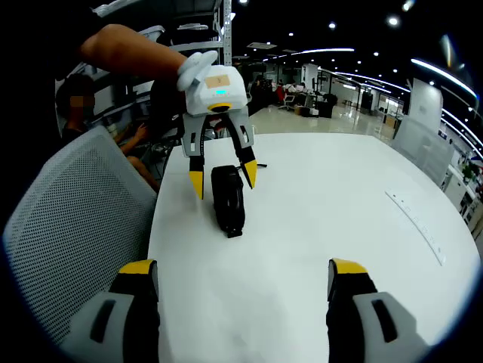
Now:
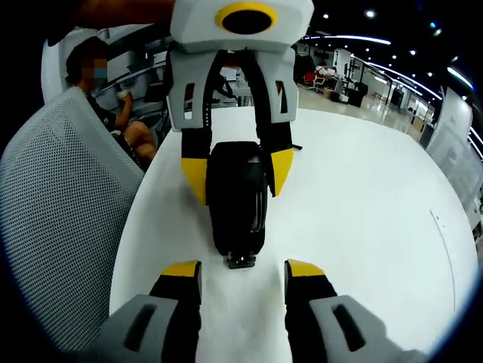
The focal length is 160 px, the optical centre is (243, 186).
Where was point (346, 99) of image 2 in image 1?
[316, 112]
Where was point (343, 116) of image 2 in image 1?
[303, 134]
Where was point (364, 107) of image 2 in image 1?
[335, 116]
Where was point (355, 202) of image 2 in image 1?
[307, 194]
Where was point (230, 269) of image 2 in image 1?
[228, 238]
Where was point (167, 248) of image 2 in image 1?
[186, 234]
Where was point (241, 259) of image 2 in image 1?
[234, 229]
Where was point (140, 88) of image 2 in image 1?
[126, 122]
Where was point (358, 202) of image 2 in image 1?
[309, 194]
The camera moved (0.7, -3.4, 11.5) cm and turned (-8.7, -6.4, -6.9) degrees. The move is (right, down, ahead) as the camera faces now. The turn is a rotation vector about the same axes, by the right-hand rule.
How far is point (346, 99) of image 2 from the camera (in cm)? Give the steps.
Same point in image 1: (316, 112)
Lens distortion: too large to triangulate
Depth ≈ 298.7 cm
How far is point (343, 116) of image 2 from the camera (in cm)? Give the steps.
Same point in image 1: (303, 134)
Lens distortion: too large to triangulate
Depth ≈ 45.1 cm
